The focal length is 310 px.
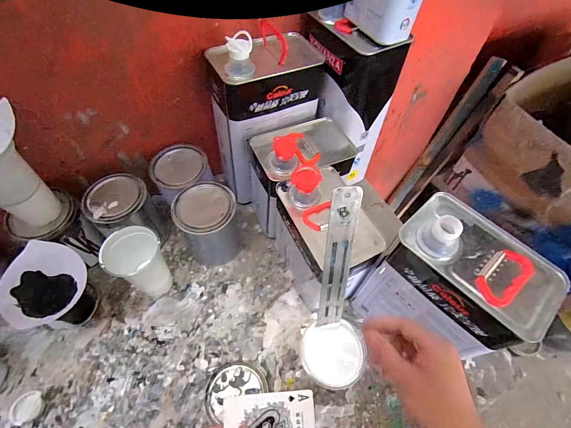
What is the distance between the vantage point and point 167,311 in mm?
545

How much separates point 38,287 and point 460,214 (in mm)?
618

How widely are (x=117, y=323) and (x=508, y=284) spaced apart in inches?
22.77

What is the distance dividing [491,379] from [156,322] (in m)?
0.576

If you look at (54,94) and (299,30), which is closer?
(54,94)

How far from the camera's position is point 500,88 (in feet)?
2.249

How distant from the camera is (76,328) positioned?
0.523 m

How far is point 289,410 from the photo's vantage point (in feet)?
0.966

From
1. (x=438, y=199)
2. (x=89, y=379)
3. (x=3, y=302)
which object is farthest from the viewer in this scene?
(x=89, y=379)

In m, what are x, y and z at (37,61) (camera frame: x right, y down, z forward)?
(-0.307, -0.189, 0.381)

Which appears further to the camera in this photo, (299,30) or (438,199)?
(299,30)

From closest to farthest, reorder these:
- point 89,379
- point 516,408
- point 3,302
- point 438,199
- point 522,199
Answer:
point 438,199, point 3,302, point 89,379, point 522,199, point 516,408

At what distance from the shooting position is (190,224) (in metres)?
0.501

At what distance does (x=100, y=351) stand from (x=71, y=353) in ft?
0.144

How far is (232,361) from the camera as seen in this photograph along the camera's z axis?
503mm

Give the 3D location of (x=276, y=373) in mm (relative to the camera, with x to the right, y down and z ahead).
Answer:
(-15, 259, 500)

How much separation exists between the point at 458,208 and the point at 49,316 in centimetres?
58.3

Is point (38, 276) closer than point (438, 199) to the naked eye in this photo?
No

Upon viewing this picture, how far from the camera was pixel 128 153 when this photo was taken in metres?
0.563

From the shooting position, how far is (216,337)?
1.728 ft

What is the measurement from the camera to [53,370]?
48.7 centimetres

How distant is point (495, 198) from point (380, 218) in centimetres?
33.4

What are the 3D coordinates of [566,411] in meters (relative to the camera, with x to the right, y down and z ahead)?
(1.076, 0.755, 1.178)
